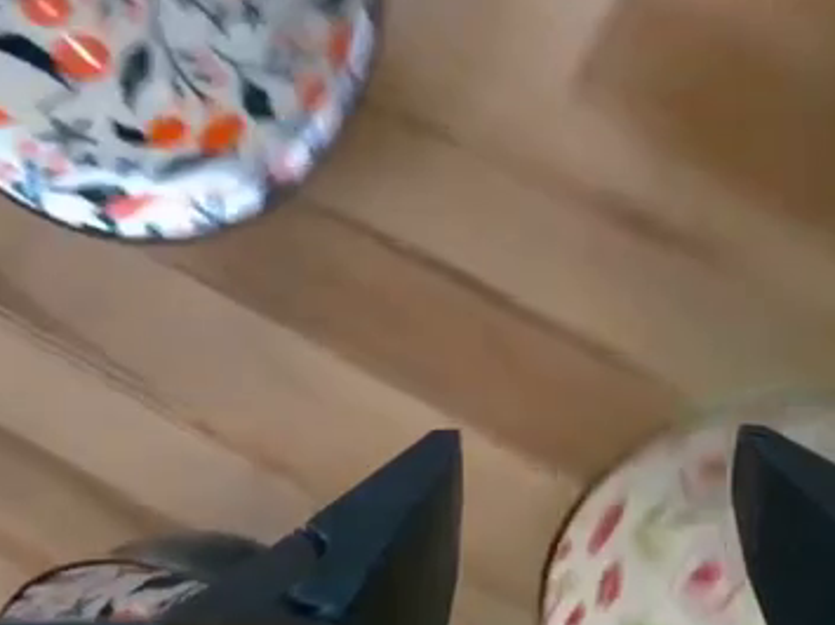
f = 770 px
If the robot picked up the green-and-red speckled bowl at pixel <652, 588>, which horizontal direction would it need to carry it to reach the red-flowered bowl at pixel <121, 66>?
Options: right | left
left
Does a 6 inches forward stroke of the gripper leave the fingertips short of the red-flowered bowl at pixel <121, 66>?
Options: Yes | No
No
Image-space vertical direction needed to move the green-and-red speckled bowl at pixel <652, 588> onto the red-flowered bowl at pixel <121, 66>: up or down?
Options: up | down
up
